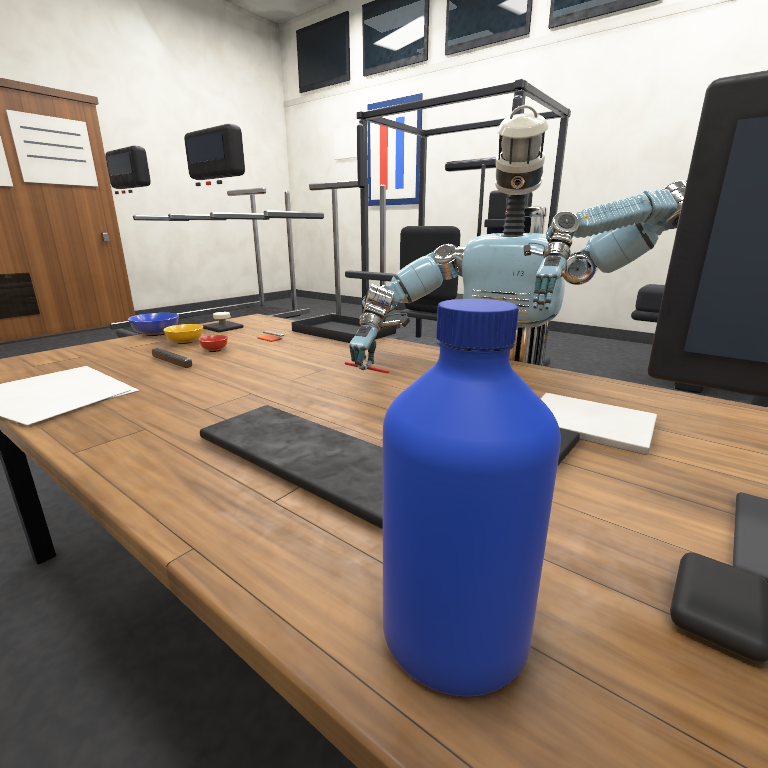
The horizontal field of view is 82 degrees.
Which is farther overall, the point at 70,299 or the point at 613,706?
the point at 70,299

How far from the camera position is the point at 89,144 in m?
4.927

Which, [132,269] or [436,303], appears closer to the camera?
[436,303]

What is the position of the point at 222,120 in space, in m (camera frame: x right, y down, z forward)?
(-2.257, -3.682, 6.166)

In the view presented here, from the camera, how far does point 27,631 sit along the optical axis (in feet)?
4.412

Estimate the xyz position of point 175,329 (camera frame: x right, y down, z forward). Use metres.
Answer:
(-0.821, -0.215, 1.737)

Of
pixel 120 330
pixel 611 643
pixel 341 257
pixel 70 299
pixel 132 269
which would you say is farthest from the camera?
pixel 341 257

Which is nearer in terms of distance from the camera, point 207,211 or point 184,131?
point 184,131

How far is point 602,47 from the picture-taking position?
13.909 ft

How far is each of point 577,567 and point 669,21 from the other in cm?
529.3

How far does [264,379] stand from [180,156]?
590.8 centimetres

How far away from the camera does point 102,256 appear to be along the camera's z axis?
207.68 inches

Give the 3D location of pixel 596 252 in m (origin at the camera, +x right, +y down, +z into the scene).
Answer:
(0.611, -0.378, 1.269)

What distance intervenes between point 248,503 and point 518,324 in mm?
1056

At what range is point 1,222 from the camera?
4.502 metres

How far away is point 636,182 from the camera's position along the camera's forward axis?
4.355 metres

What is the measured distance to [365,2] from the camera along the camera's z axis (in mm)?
5605

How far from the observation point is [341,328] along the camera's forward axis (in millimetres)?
1933

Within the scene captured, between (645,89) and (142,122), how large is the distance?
556.1 cm

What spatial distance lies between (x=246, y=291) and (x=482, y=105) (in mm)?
4231

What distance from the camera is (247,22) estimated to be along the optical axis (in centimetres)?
615.8

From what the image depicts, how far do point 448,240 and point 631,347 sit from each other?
8.324ft

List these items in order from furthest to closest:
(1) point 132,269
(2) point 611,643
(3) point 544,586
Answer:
(1) point 132,269, (3) point 544,586, (2) point 611,643
